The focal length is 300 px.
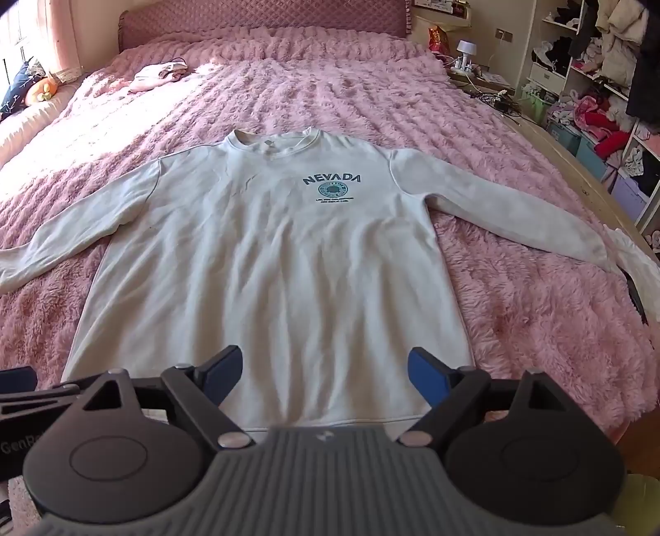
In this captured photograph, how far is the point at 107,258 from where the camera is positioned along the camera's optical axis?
37.5 cm

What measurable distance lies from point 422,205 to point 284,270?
0.23 meters

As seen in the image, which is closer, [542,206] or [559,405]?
[559,405]

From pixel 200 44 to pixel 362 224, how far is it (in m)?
1.82

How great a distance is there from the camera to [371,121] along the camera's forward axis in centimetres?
68.9

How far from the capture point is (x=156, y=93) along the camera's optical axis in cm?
96.5

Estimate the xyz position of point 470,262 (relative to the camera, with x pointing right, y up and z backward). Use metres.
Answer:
(0.197, 0.022, -0.391)

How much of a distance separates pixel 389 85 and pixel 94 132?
3.455ft

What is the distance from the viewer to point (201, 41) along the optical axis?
139.0 cm

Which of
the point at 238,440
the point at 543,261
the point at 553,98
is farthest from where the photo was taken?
the point at 553,98

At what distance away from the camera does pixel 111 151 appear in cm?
59.5

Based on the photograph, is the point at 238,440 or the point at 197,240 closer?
the point at 238,440

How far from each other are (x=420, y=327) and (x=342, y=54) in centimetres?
159.6

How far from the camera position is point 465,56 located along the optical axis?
3.950 feet

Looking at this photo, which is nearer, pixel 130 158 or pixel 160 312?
pixel 160 312

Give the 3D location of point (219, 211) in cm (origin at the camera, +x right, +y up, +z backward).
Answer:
(-16.1, 10.1, -44.4)

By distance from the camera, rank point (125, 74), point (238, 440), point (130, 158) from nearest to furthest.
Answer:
point (238, 440)
point (130, 158)
point (125, 74)

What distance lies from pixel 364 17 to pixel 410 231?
75.09 inches

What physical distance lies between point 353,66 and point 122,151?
113.7 cm

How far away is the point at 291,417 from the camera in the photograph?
0.27 m

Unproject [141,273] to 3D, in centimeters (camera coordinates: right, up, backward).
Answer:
(-24.5, 0.6, -36.0)

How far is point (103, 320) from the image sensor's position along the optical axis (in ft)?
0.99

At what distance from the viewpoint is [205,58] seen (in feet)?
4.18
